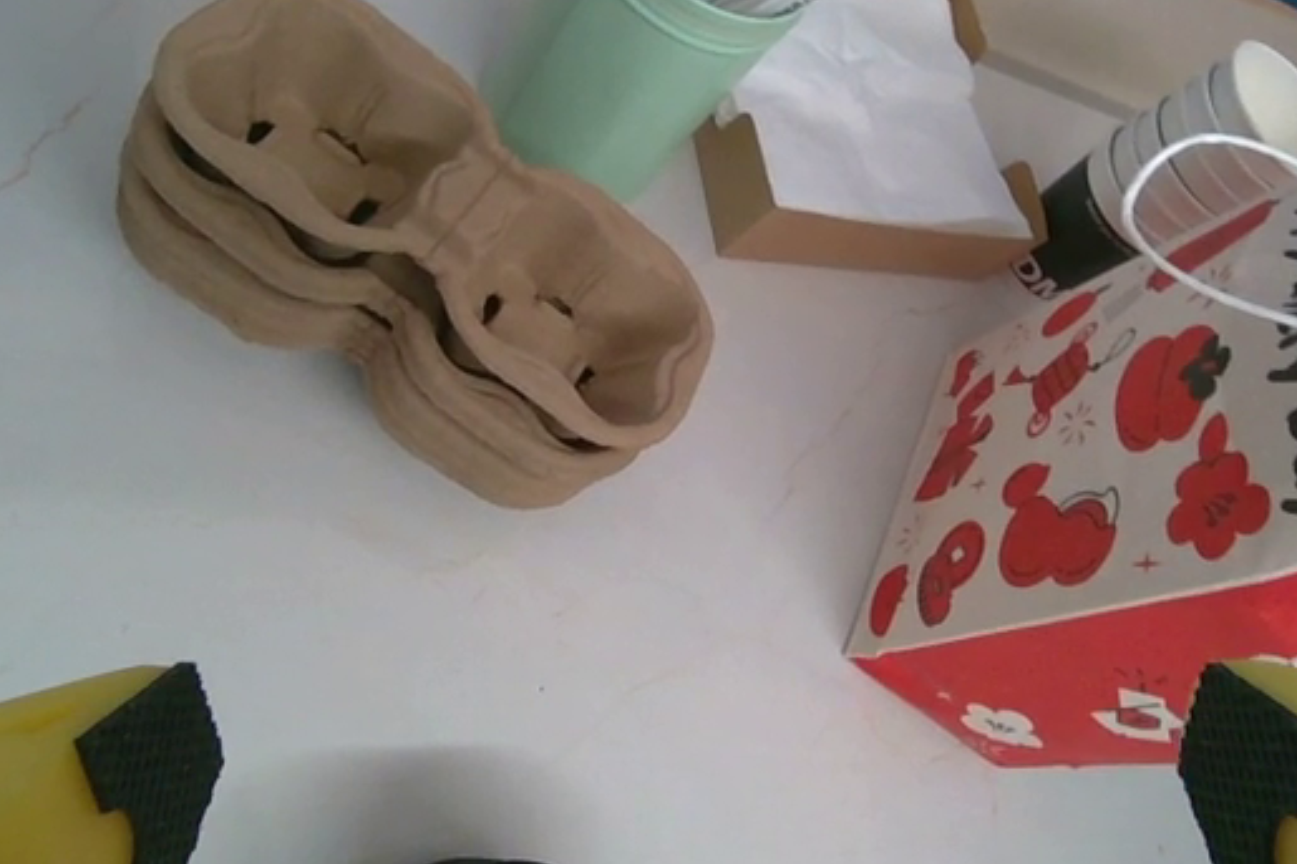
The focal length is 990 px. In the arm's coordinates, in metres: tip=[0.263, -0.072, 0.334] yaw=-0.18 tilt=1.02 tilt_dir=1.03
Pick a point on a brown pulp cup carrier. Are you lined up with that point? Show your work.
Brown pulp cup carrier: pixel (520, 321)
Going straight down, the gripper lands at: (247, 815)
Error right in the picture ≈ 0.063 m
Error up in the picture ≈ 0.179 m
Picture right, in the arm's axes = (cos(yaw), sin(yaw)) = (cos(-0.18), sin(-0.18)) = (0.984, -0.179)
Picture up, in the arm's axes = (-sin(yaw), cos(yaw)) = (0.179, 0.984)
Move = error right × picture right + error up × picture up = 0.063 × (0.984, -0.179) + 0.179 × (0.179, 0.984) = (0.094, 0.165) m
New position = tip + move = (0.263, -0.072) + (0.094, 0.165) = (0.357, 0.093) m
Length of the move = √(0.094² + 0.165²) = 0.190 m
Lined up (within 0.02 m)? 0.190 ≥ 0.02, so no
